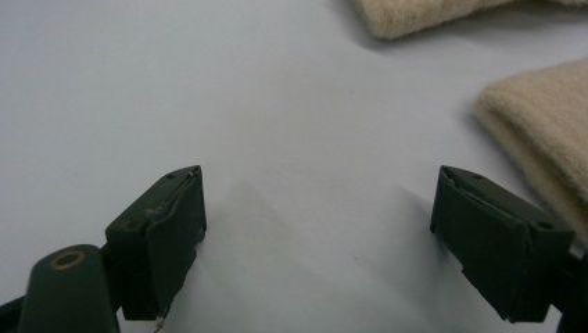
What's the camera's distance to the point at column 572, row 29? 157 mm
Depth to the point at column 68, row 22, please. 156 mm
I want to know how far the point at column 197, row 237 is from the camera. 92 mm
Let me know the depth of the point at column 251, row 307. 91 mm
